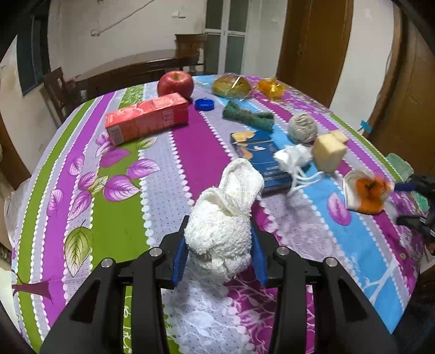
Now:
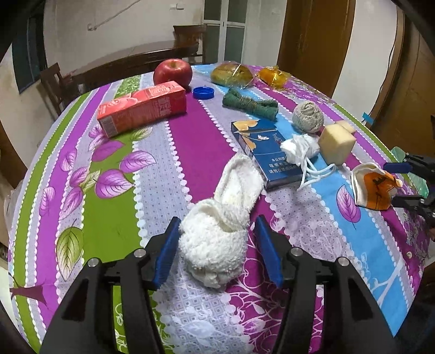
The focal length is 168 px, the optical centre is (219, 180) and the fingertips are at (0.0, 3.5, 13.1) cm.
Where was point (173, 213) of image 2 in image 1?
[177, 215]
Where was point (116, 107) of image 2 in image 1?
[123, 117]
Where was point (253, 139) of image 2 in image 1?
[250, 149]
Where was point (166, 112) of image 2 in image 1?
[169, 123]
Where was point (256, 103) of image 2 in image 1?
[254, 115]
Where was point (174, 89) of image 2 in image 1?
[177, 101]
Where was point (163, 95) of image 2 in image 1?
[167, 107]
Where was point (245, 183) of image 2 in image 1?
[244, 182]
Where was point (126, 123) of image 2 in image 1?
[132, 132]
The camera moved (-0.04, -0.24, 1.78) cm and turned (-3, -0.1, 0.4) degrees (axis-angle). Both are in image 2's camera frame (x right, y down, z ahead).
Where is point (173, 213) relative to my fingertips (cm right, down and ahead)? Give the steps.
Same point in image 1: (177, 215)
Lens distortion: small
With the camera's turn undone = (177, 215) rotated by (3, 0.1, -0.4) degrees = (178, 206)
Shift in y = 206 - 213 = -7 px, too small to triangulate
Estimated depth ≈ 13.8 cm
Right of the camera ≈ -4.0 cm
Down from the camera ≈ 2.7 cm
From the fingertips = (right, down, depth) - fingertips = (-4.0, 2.7, 13.8) - (0.0, 3.5, 13.1) = (-4.0, -0.8, 0.7) cm
Would the fingertips close on that exact spot? maybe
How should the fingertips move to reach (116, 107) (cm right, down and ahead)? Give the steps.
Same point in image 1: (123, 117)
Lens distortion: too large to triangulate
Estimated depth ≈ 18.6 cm
Right of the camera ≈ -14.4 cm
Down from the camera ≈ -10.3 cm
From the fingertips = (right, down, depth) - fingertips = (-14.4, -10.3, 18.6) - (0.0, 3.5, 13.1) = (-14.4, -13.8, 5.5) cm
Would the fingertips close on that exact spot? no
